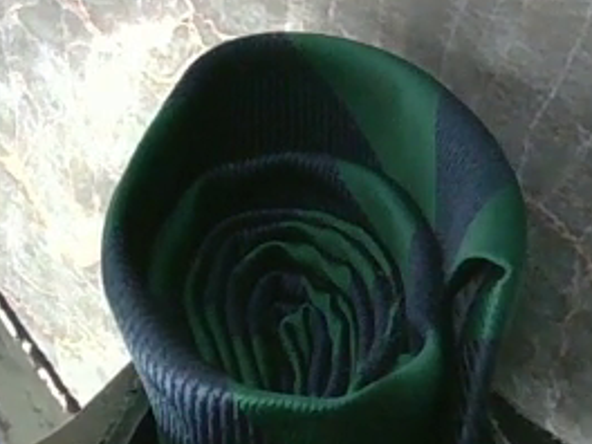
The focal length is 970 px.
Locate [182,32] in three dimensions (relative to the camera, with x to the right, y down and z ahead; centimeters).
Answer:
(-2.4, -4.1, 21.1)

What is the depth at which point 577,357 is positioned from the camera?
15.6 cm

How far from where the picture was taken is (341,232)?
0.139 metres

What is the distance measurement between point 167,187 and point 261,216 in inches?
0.56

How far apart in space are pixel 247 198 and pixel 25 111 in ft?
0.477

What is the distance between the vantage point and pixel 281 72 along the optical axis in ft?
0.506

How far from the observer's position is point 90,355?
10.92 inches

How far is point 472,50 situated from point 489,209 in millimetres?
42

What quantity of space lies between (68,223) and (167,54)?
0.071 metres

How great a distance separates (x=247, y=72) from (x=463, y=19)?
3.6 centimetres

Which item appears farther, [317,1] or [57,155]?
[57,155]

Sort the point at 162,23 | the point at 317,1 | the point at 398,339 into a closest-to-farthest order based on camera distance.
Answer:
1. the point at 398,339
2. the point at 317,1
3. the point at 162,23

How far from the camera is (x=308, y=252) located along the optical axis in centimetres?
13.7

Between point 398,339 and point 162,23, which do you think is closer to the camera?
point 398,339

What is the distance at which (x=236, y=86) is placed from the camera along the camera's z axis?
0.504ft

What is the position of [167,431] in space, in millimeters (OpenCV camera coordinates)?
(-15, 24, 109)

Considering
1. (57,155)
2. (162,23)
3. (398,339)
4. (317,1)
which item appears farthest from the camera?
(57,155)

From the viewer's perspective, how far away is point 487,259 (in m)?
0.118

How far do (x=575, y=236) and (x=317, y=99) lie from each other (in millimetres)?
46

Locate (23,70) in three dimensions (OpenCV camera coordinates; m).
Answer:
(-0.074, -0.041, 0.267)

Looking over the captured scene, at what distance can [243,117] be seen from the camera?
153 millimetres

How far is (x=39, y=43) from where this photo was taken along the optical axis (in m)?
0.257

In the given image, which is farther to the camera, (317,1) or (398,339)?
(317,1)
